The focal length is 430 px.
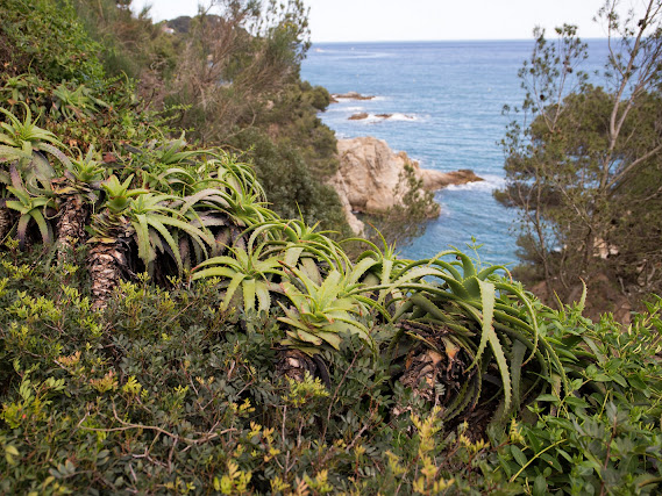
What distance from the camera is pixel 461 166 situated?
3111 cm

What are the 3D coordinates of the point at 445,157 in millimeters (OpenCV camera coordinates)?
(8788, -7011, 33802)

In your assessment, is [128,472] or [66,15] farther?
[66,15]

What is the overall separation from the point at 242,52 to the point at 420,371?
11.7 meters

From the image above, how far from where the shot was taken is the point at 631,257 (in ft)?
31.1

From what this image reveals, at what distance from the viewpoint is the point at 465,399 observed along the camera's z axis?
60.7 inches

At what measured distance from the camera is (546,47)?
906 centimetres

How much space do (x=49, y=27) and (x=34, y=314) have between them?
11.5 feet

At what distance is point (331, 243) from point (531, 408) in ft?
3.80

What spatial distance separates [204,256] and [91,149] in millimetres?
929

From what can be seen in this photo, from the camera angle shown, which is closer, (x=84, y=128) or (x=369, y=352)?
(x=369, y=352)

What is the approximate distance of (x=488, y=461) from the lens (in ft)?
4.46

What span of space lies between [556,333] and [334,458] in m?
0.99

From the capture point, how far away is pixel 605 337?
5.43 ft

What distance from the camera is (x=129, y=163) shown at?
2731mm

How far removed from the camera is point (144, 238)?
2011 mm

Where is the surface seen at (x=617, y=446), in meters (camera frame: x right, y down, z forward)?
(0.76, 0.53, 1.17)

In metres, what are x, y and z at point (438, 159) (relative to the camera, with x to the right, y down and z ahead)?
(8.10, -6.70, 33.16)

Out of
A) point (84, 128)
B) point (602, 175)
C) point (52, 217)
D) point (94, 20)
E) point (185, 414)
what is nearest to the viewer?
point (185, 414)

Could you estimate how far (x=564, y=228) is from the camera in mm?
9128

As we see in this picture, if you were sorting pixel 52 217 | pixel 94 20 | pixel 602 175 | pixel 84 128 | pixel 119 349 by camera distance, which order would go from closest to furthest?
pixel 119 349
pixel 52 217
pixel 84 128
pixel 94 20
pixel 602 175

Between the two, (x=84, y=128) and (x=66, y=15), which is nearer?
(x=84, y=128)

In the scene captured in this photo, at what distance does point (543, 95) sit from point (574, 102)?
1305 millimetres
